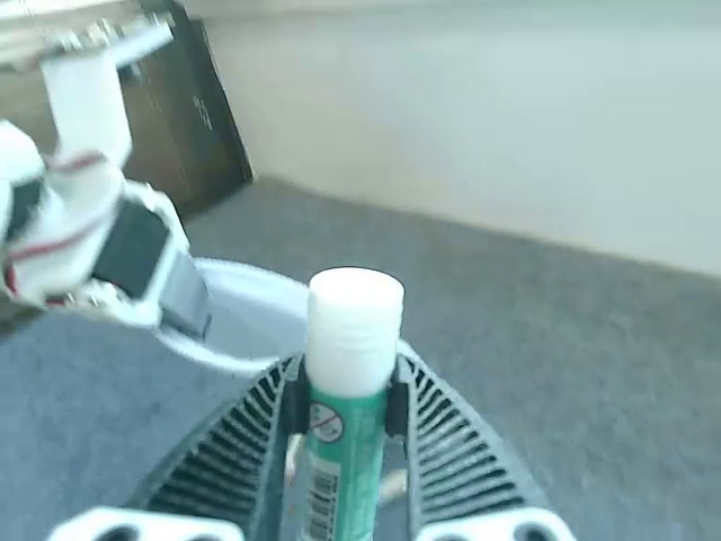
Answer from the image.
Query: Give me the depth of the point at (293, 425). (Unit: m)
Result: Maybe 0.113 m.
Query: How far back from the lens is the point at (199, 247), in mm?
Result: The depth is 684 mm.
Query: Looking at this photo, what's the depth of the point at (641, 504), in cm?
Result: It's about 31.4 cm away.
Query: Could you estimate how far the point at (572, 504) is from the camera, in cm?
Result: 32.2 cm from the camera.
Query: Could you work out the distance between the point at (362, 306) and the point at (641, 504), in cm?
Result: Somewhere around 29.8 cm.
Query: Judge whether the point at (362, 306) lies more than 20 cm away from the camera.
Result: no
